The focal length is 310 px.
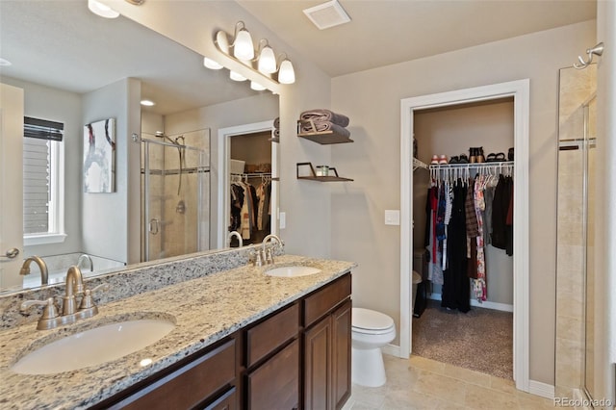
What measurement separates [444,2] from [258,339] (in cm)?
200

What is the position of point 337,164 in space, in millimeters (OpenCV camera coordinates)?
(265, -369, 2785)

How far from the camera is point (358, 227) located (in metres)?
2.69

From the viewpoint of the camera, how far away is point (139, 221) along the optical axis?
4.49ft

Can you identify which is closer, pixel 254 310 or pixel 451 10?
pixel 254 310

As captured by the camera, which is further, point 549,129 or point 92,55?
point 549,129

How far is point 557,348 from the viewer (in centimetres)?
198

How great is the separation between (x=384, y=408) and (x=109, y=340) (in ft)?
5.46

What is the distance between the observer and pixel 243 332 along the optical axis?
1053 millimetres

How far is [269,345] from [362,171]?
1.82m

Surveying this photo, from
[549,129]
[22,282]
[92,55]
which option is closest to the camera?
[22,282]

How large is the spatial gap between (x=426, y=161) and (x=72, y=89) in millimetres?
3674

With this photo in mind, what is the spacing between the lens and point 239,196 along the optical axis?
1.90 metres

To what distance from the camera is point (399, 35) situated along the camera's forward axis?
82.3 inches

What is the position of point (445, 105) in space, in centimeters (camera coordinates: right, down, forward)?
(105, -76, 237)

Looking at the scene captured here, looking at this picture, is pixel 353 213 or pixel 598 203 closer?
pixel 598 203

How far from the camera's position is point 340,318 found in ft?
5.66

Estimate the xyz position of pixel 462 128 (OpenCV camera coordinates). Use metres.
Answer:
(1.87, -0.93, 3.74)

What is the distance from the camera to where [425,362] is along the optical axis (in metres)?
2.43

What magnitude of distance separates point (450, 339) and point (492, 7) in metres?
2.61

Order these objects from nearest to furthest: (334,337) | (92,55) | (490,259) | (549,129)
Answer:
(92,55)
(334,337)
(549,129)
(490,259)

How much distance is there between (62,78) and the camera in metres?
1.10

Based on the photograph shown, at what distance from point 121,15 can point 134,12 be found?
0.06m
